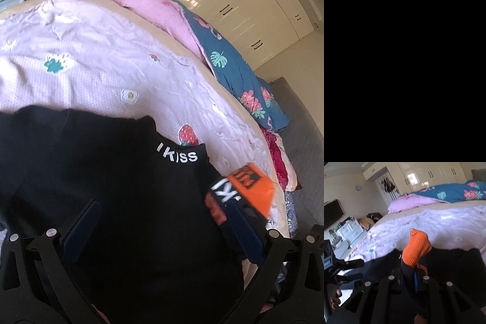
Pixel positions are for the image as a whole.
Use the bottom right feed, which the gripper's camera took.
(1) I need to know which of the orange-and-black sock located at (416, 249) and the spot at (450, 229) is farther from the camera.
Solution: the spot at (450, 229)
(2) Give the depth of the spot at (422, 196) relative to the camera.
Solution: about 87.5 centimetres
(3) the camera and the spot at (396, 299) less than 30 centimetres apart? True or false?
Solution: true
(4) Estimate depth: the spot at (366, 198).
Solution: about 212.3 centimetres
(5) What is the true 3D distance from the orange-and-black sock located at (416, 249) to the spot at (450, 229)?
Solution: about 29.9 centimetres
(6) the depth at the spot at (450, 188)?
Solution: about 58.4 centimetres
